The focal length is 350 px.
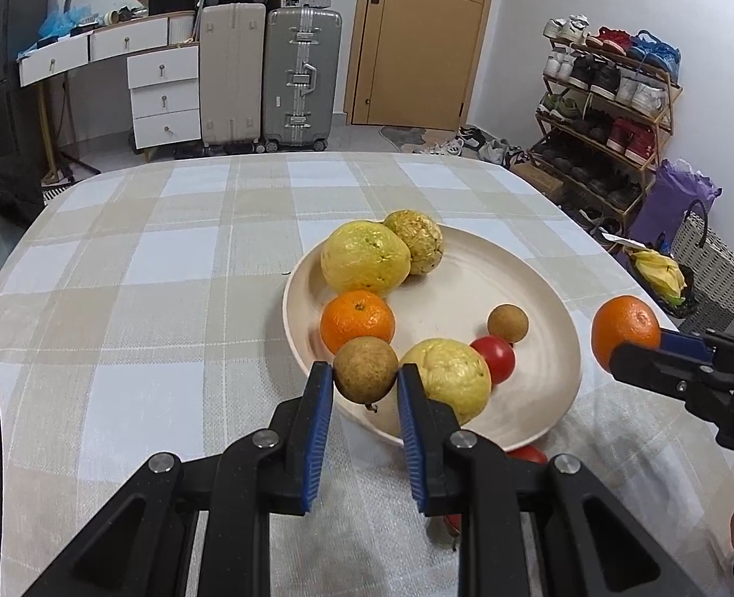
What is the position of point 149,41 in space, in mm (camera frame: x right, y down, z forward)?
(-1038, -1202, 1047)

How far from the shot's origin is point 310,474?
0.234 feet

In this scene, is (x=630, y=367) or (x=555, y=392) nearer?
(x=630, y=367)

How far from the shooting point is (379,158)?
20.28 inches

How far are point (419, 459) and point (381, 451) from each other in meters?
0.119

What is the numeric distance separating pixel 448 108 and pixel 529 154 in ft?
3.029

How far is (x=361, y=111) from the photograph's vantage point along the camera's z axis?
2206 millimetres

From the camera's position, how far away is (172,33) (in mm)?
1082

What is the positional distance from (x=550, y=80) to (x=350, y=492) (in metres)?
2.027

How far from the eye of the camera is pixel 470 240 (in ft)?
1.027

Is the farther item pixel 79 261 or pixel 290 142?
pixel 290 142

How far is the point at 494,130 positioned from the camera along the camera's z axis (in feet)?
7.415

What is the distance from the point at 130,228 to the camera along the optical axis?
30.2 cm

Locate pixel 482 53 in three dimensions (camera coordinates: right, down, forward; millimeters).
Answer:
(887, -1852, 2043)

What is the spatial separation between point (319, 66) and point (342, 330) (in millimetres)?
1709

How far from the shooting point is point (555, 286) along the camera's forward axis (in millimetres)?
324

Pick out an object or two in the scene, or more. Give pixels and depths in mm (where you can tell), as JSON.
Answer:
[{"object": "cream plate", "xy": [554, 317], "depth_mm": 244}, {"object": "table", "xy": [149, 295], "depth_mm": 242}, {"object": "red tomato", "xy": [493, 358]}, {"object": "small brown longan", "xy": [509, 322], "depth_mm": 234}, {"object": "shoe rack", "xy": [606, 98], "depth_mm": 1113}]

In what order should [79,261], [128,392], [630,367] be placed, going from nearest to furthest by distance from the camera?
[630,367] < [128,392] < [79,261]
